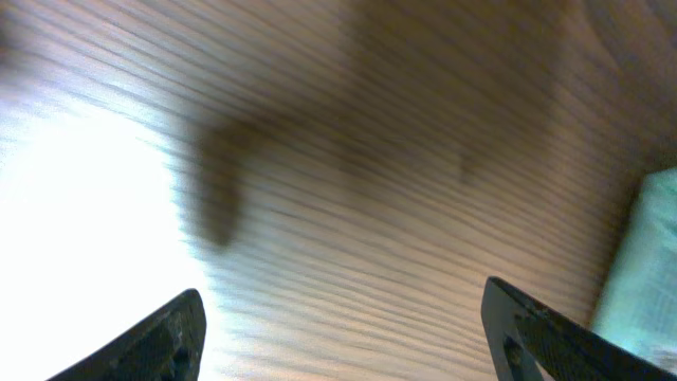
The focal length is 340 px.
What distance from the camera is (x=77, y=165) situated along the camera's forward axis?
93mm

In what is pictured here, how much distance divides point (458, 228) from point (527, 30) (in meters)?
0.074

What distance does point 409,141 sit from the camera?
0.117m

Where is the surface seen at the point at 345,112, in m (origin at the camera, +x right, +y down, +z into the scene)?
(0.003, -0.024, 0.108)

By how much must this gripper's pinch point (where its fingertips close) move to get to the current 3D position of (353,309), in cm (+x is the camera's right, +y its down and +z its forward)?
(0.7, 1.2, 3.8)

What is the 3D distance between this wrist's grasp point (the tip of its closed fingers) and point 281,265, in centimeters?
3.1

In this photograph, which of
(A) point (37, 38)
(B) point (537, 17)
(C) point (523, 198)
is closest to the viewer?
(A) point (37, 38)

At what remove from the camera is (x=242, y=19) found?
93 millimetres

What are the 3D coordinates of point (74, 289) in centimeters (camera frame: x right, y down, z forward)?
(-7.9, 3.0, 10.3)

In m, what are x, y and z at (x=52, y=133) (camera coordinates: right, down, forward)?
(-0.075, -0.015, 0.090)

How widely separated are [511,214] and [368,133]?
0.072m

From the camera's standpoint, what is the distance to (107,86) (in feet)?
0.294

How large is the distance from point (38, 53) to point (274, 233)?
0.256ft

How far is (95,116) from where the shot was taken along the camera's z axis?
0.299ft

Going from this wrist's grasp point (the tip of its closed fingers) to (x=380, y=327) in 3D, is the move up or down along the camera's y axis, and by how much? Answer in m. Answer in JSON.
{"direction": "down", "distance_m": 0.021}

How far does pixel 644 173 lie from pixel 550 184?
0.168 ft

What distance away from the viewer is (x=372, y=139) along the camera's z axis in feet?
0.372

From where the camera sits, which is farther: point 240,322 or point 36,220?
point 240,322

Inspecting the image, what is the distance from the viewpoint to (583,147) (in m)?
0.138

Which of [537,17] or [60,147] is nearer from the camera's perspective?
[60,147]

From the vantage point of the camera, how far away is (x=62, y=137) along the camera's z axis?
0.091 m

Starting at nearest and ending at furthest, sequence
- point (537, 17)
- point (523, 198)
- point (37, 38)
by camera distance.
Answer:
point (37, 38) < point (537, 17) < point (523, 198)

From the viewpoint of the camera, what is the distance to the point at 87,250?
0.330 ft

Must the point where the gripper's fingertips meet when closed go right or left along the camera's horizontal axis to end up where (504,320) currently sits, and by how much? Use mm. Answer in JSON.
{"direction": "right", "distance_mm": 39}

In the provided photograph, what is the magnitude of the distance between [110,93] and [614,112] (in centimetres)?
17.8

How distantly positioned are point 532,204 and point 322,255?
8.9 centimetres

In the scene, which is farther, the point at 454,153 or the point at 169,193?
the point at 454,153
